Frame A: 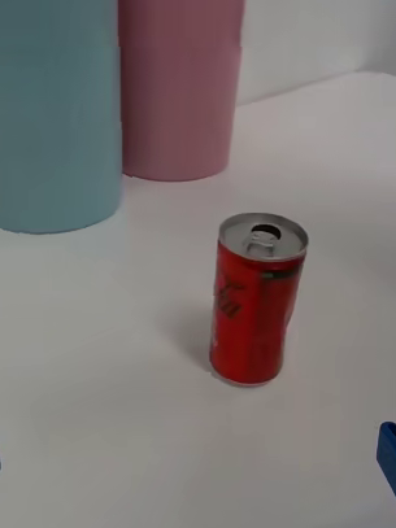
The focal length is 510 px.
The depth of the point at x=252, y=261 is 28.0 cm.
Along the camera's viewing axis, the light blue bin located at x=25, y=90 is 41.2 cm out.
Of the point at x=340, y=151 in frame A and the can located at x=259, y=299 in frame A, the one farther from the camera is the point at x=340, y=151 in frame A.
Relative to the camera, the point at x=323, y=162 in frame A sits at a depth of 64.9 cm.
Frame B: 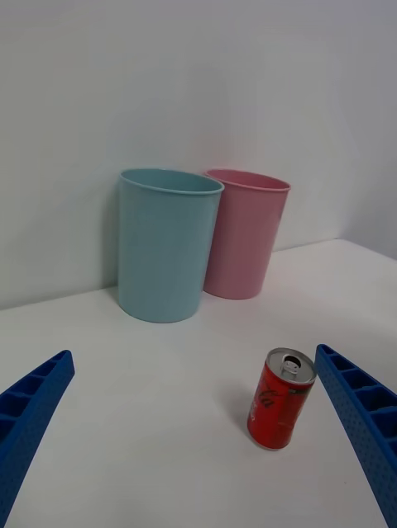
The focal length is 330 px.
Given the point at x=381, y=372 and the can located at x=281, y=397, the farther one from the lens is the point at x=381, y=372.
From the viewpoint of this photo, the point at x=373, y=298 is 72.0 cm away.
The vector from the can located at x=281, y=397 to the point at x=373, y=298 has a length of 50.9 cm.
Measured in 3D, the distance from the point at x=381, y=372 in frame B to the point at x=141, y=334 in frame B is 37.2 cm.
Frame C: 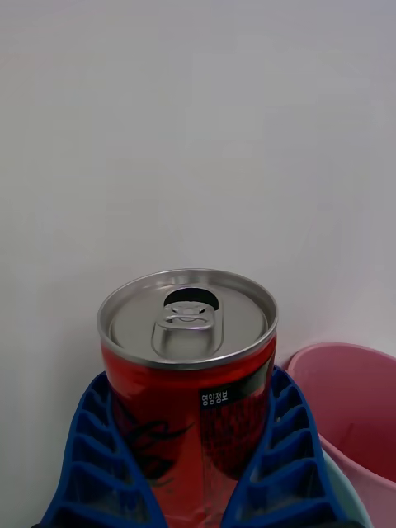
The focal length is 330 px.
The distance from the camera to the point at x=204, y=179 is 21.0 cm.
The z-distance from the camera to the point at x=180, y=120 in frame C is 19.4 cm.
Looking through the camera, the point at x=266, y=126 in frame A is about 74.7 cm away.
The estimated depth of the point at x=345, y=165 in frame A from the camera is 64.3 cm.
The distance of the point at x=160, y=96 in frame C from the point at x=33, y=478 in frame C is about 25.7 cm.
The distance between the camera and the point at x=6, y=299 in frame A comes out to 40.4 cm.
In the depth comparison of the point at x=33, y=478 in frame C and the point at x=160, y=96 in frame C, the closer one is the point at x=160, y=96 in frame C.
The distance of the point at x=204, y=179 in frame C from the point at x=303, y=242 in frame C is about 10.7 cm.
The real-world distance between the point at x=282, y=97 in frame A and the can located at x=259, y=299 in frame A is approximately 64.3 cm.
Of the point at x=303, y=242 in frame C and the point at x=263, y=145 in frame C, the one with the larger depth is the point at x=303, y=242 in frame C.
